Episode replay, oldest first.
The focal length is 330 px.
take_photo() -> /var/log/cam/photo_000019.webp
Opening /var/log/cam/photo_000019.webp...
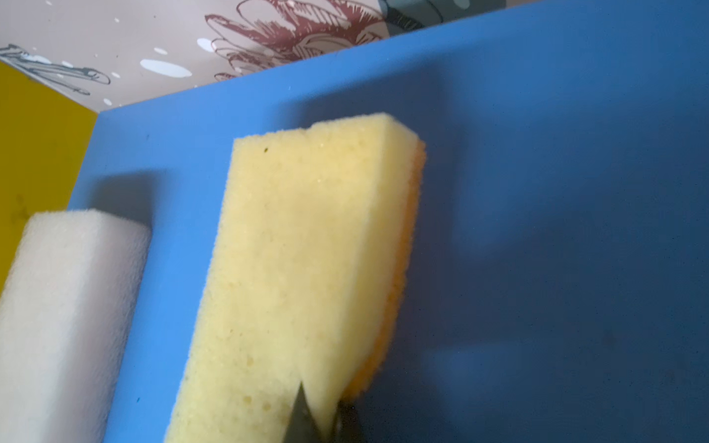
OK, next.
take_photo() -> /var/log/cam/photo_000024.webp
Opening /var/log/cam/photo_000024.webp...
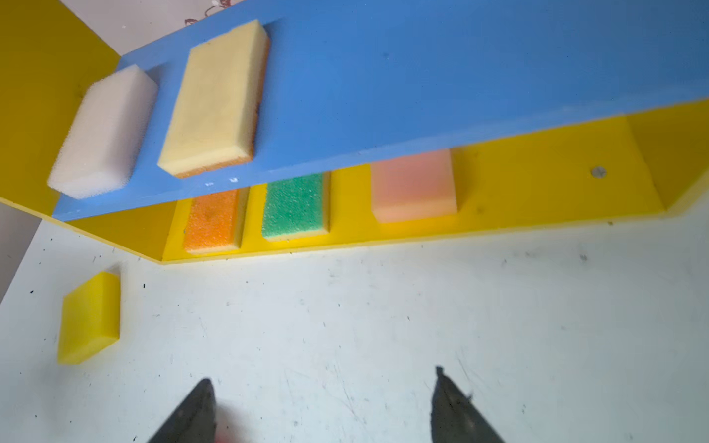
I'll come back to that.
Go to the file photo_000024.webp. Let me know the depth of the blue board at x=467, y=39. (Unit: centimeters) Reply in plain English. Depth: 19.8 cm.
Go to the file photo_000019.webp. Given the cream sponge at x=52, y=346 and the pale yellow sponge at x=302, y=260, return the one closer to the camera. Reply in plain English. It looks like the pale yellow sponge is nearer.
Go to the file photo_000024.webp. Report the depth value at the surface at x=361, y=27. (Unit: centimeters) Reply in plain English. 23.3 cm, roughly.
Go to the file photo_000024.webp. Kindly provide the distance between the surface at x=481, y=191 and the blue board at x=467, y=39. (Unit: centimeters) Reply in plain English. Around 13.7 cm.
